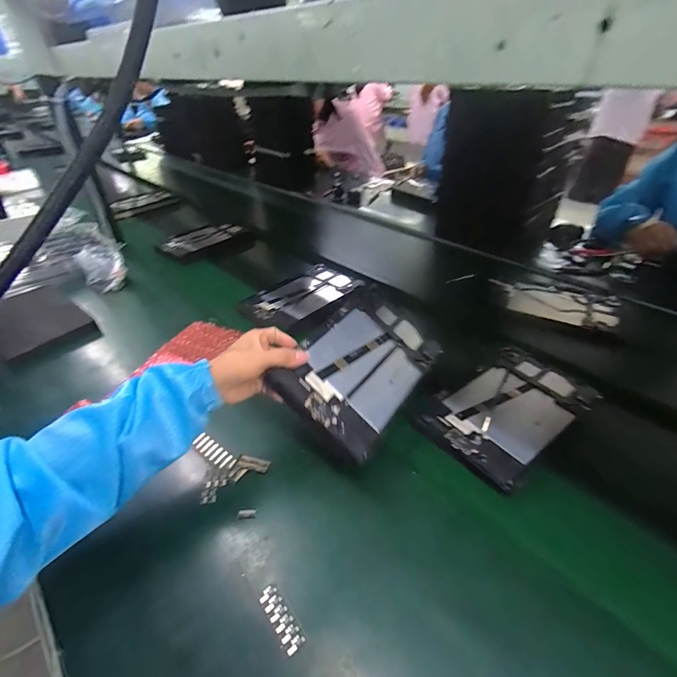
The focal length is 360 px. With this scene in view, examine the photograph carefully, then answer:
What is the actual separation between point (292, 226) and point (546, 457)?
1.016 meters

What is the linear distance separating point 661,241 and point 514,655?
0.920 metres

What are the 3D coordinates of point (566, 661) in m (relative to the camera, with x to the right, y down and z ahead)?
(0.192, 0.273, 0.305)

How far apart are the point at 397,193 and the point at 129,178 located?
1.285m

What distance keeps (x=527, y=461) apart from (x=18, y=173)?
2.195 metres

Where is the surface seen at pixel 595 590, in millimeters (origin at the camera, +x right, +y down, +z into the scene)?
(236, 232, 333)

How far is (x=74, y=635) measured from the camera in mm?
339

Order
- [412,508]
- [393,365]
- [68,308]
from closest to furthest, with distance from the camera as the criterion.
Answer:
[412,508] < [393,365] < [68,308]

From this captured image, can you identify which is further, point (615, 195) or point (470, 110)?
point (615, 195)

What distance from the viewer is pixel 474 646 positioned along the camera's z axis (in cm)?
33.7

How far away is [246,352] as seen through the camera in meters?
0.409

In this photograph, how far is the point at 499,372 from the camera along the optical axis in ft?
1.855

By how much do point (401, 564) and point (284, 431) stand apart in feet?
0.705

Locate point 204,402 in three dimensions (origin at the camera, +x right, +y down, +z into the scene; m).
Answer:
(-0.146, 0.070, 0.392)

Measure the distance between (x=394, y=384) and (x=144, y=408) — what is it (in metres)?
0.293

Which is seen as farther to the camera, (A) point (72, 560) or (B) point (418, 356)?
(B) point (418, 356)

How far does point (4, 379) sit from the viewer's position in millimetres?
607

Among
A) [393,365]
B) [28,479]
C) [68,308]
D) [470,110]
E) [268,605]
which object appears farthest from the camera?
[470,110]

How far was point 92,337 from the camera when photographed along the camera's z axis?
701mm

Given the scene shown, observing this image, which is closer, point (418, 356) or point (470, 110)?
point (418, 356)

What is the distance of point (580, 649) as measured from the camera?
1.006ft

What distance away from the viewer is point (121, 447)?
1.150 ft

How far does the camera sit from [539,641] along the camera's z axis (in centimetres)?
32.3
